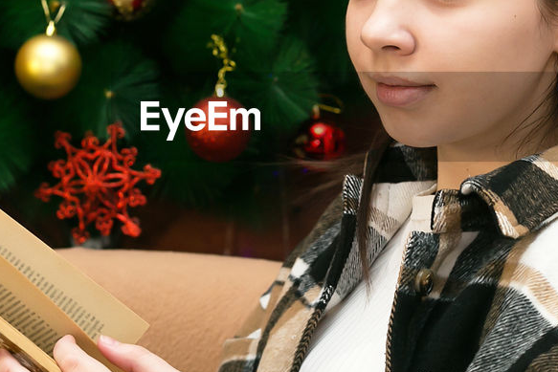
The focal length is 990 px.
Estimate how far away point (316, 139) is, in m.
1.21
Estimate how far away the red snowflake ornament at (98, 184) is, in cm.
115.4
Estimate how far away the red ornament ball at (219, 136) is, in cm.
113.6
